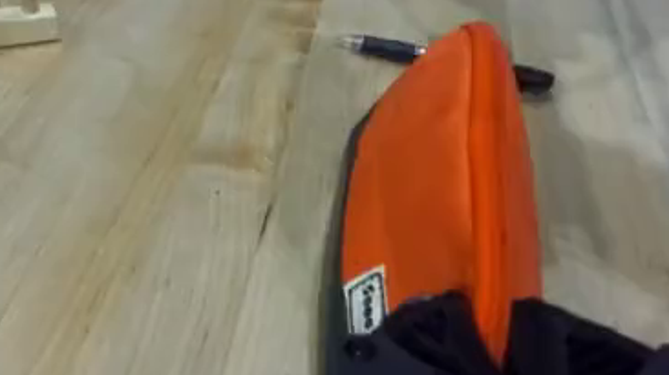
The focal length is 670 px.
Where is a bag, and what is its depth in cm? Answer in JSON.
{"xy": [445, 180], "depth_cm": 22.2}
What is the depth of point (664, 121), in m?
0.438
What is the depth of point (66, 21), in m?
0.403
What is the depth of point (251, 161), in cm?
34.8
